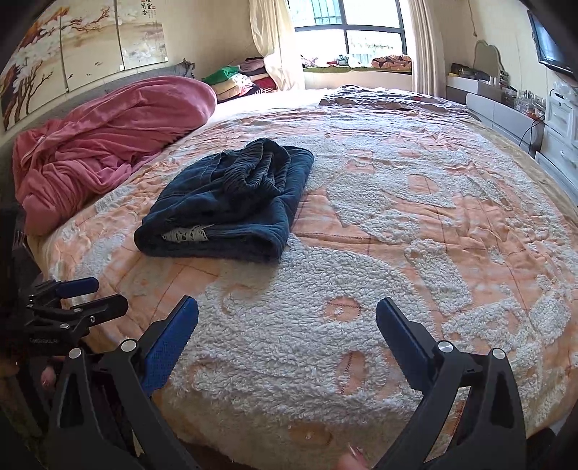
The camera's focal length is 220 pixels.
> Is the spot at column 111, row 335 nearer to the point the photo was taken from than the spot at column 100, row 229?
Yes.
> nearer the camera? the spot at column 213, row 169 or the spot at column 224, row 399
The spot at column 224, row 399.
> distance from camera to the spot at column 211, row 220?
About 219 millimeters.
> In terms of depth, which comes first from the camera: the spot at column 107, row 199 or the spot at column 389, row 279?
The spot at column 389, row 279.
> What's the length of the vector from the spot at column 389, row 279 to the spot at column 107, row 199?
About 594 millimeters.
